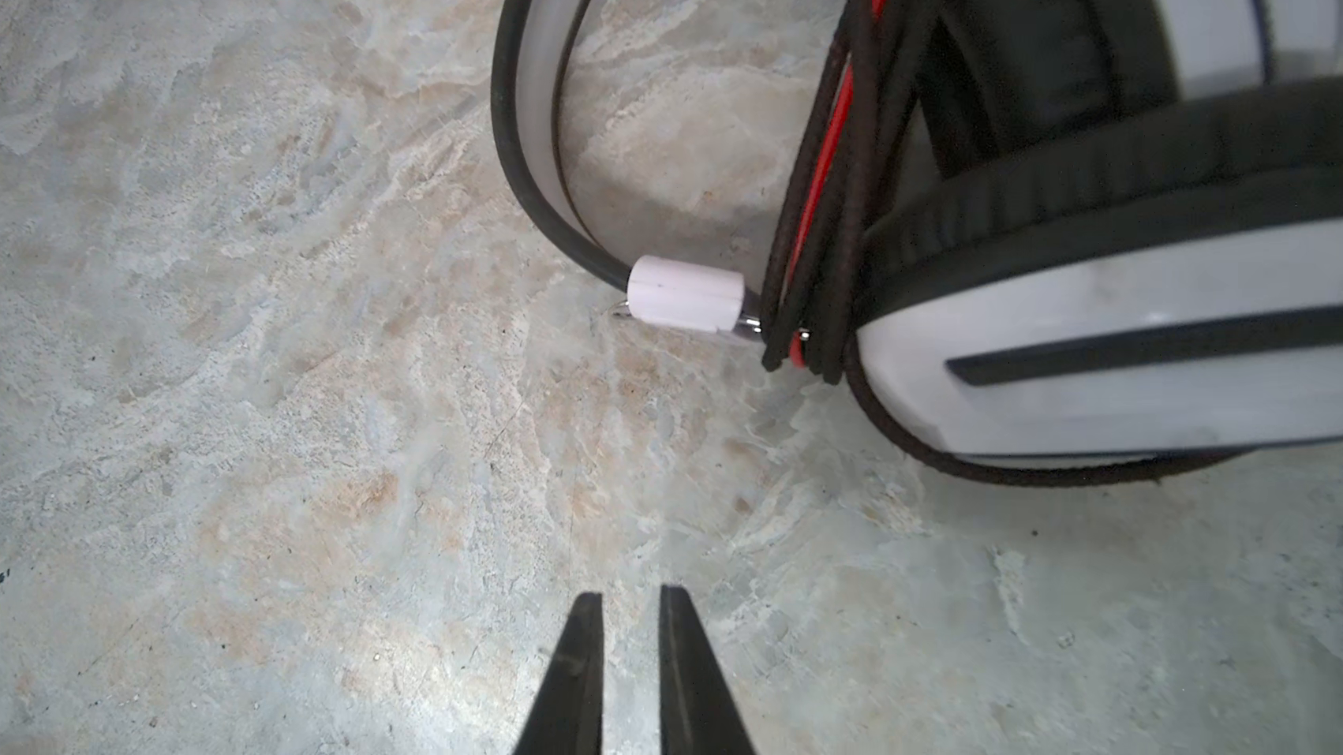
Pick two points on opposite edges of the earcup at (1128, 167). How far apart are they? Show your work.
Actual size ≈ 2.0 cm
Edge pixels: (1119, 120), (1145, 247)
Size in pixels = sqrt((1145 - 1119)^2 + (247 - 120)^2) = 130 px
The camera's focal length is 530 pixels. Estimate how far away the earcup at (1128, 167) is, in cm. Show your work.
Distance from the camera = focal length * actual size / size in pixels = 530 * 2.0 / 130 = 8.2 cm
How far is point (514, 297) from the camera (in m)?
0.205
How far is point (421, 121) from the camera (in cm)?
22.6
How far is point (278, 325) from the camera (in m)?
0.224
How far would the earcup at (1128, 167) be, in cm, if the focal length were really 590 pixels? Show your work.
Distance from the camera = focal length * actual size / size in pixels = 590 * 2.0 / 130 = 9.1 cm
